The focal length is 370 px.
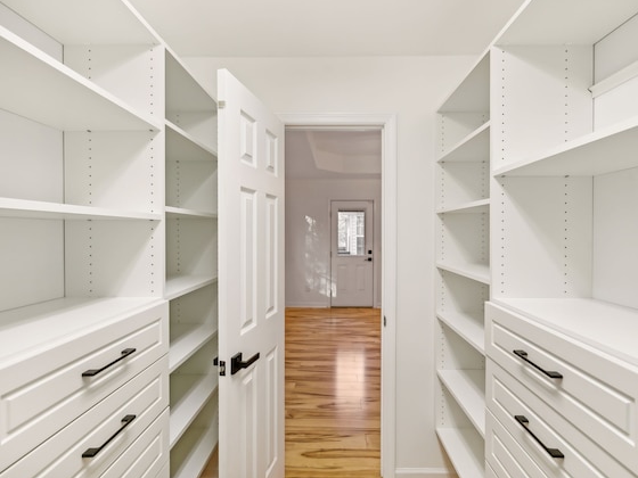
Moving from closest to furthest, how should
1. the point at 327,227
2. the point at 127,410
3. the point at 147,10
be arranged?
the point at 127,410 → the point at 147,10 → the point at 327,227

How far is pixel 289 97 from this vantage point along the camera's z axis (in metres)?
2.22

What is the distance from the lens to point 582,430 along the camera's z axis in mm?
797

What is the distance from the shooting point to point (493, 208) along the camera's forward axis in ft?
4.41

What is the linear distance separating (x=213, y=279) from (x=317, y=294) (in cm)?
503

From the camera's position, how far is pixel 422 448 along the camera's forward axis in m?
2.18

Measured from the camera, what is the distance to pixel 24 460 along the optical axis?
2.46 ft

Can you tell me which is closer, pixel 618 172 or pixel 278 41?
pixel 618 172

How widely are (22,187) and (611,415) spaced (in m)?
1.71

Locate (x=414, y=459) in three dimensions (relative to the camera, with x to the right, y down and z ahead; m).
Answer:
(0.57, 1.31, 2.18)

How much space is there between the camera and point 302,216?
684 centimetres

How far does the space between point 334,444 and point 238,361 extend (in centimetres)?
145

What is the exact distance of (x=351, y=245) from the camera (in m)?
6.88

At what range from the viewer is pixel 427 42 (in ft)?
6.58

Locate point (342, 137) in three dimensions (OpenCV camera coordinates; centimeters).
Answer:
(32, -136, 490)

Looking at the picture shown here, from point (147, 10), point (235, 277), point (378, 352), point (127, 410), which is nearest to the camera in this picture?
point (127, 410)

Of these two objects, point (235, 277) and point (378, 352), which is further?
point (378, 352)

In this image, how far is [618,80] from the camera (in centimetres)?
115

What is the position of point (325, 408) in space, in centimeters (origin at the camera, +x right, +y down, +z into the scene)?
(5, 138, 301)

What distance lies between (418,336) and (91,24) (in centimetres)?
210

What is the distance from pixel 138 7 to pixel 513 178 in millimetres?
1812

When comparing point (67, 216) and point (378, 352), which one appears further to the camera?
point (378, 352)

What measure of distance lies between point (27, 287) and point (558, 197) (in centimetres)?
185
